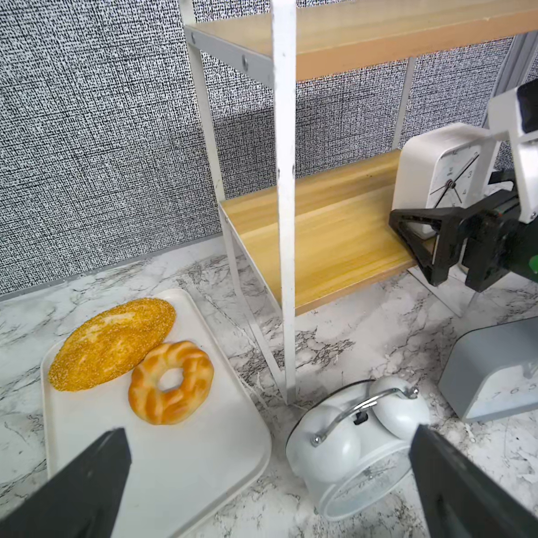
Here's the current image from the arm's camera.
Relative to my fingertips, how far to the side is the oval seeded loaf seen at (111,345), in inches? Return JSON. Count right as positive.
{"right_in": -7.6}
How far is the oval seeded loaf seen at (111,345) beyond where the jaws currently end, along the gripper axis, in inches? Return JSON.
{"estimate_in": 9.4}
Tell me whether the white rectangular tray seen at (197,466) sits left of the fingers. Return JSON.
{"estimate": true}
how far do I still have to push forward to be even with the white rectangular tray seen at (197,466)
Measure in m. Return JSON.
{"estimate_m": 0.136}
